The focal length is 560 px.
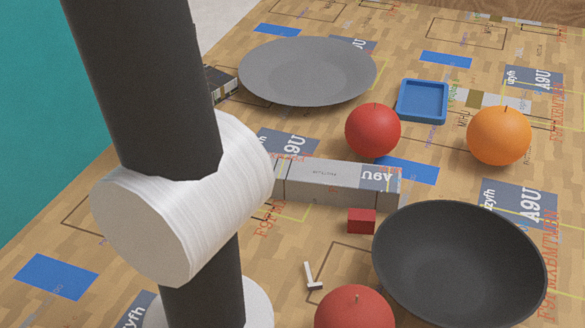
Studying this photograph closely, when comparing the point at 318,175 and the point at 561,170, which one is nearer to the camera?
the point at 318,175

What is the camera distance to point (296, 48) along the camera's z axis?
0.98 metres

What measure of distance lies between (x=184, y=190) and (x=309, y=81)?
57.0cm

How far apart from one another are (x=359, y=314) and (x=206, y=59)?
61.6 centimetres

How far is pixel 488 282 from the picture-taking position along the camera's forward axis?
0.59 metres

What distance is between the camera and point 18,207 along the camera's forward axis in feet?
3.33

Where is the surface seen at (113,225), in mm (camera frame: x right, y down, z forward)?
(-129, 44, 403)

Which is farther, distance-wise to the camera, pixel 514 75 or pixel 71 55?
pixel 71 55

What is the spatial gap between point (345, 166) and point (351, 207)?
0.05 metres

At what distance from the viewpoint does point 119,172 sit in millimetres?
379

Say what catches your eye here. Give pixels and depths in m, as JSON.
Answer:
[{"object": "plate", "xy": [307, 71], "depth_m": 0.937}, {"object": "box", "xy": [336, 183], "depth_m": 0.673}, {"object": "block", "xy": [361, 221], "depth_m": 0.643}, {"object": "bowl", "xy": [459, 266], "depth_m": 0.613}]

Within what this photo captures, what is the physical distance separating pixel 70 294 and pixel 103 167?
212 millimetres

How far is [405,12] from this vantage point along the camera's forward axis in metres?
1.12

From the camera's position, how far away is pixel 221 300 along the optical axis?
46.3 cm

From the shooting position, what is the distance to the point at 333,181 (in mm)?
674

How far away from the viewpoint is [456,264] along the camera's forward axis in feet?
2.02

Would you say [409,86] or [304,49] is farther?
[304,49]

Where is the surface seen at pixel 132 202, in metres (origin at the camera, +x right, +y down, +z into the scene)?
(-0.105, 0.025, 0.367)
